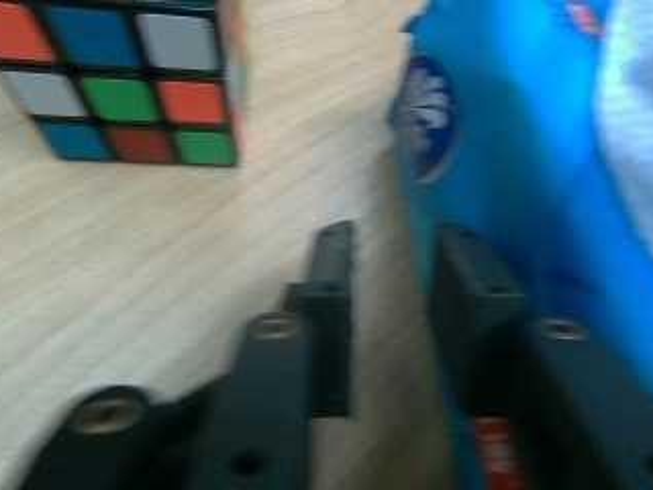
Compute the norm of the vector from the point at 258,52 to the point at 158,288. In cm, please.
Roughly 10.1 cm

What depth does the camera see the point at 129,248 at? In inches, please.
Roughly 5.2 in

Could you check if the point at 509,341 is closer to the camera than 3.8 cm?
No

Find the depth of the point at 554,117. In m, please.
Roughly 0.080 m

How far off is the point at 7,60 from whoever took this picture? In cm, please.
Roughly 10.8 cm

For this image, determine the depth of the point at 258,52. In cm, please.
Roughly 17.3 cm

